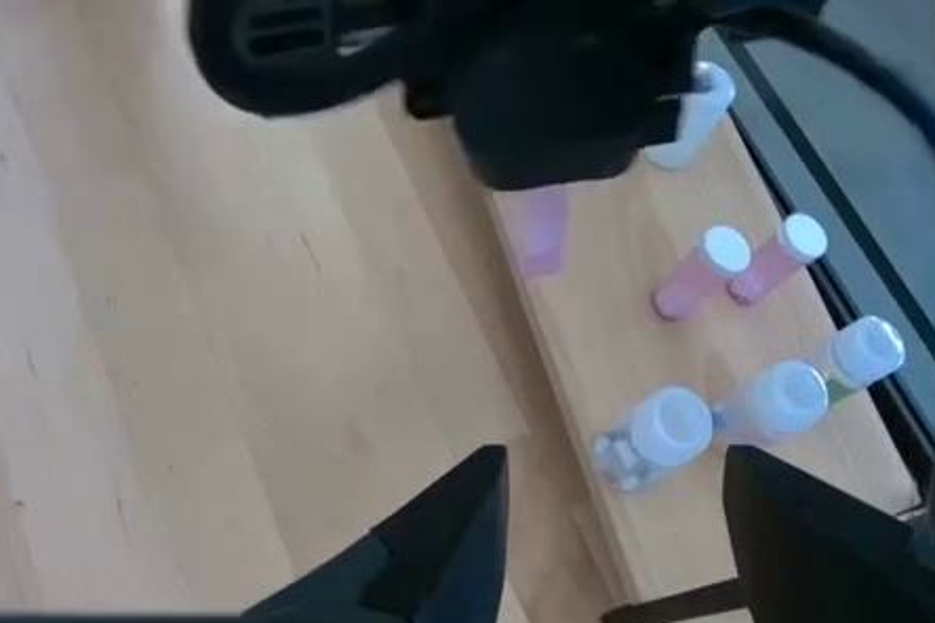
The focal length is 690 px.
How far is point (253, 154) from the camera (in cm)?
39.6
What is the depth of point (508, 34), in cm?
15.8
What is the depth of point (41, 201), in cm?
34.6
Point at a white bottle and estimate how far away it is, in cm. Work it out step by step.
Pixel: (700, 118)
Edges: (664, 168), (722, 68)
Span in pixels = sqrt((722 - 664)**2 + (168 - 68)**2) = 116 px
Real span ~ 6.6 cm
Depth = focal length * real span / span in pixels = 690 * 6.6 / 116 = 39.3 cm
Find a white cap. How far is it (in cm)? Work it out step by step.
Pixel: (672, 417)
Edges: (636, 451), (706, 404)
Span in pixels = sqrt((706 - 636)**2 + (451 - 404)**2) = 84 px
Real span ~ 3.6 cm
Depth = focal length * real span / span in pixels = 690 * 3.6 / 84 = 29.6 cm
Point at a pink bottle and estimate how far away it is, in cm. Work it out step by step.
Pixel: (799, 245)
Edges: (738, 302), (817, 223)
Span in pixels = sqrt((817 - 738)**2 + (302 - 223)**2) = 112 px
Real span ~ 6.4 cm
Depth = focal length * real span / span in pixels = 690 * 6.4 / 112 = 39.4 cm
